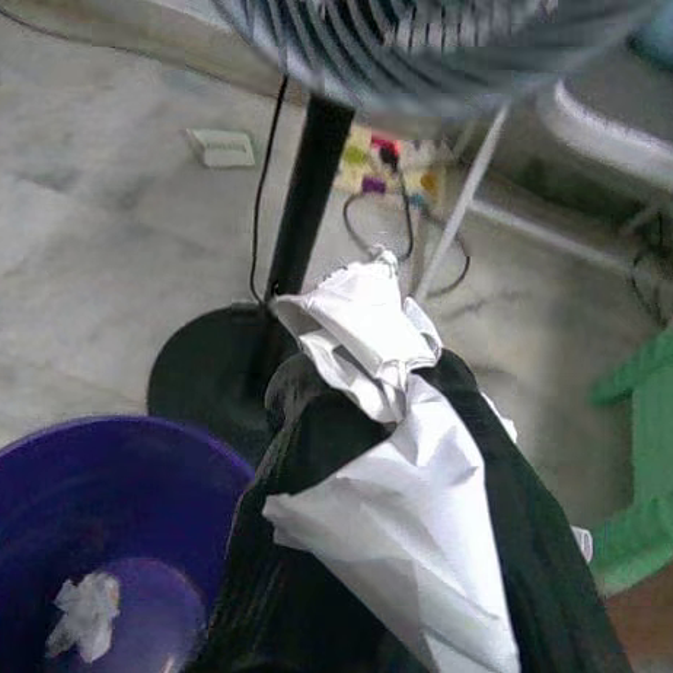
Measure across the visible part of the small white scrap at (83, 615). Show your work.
Real size ≈ 5.0 cm
Edges: (62, 612), (112, 621)
Size in the image = √((112 − 62)² + (621 − 612)²) = 51 px
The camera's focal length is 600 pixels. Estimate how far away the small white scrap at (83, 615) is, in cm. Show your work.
Depth = focal length × real size / size in the image = 600 × 5.0 / 51 = 58.8 cm
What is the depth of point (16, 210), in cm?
90.1
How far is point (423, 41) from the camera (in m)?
0.297
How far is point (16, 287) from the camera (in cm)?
84.0
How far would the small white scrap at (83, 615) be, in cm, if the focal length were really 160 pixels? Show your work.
Depth = focal length × real size / size in the image = 160 × 5.0 / 51 = 15.7 cm
